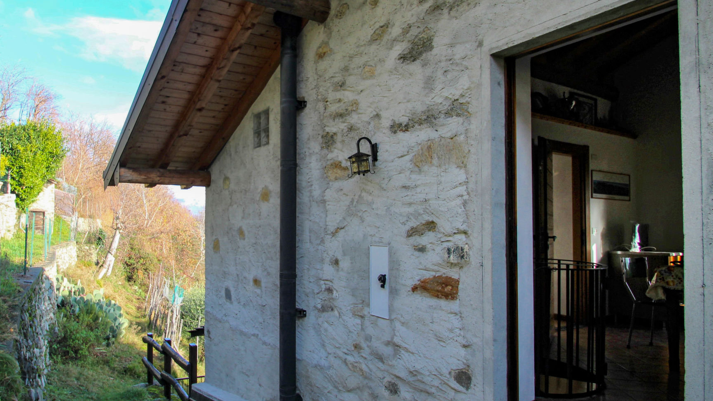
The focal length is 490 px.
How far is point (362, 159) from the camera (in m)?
3.178
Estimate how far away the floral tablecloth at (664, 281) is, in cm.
339.8
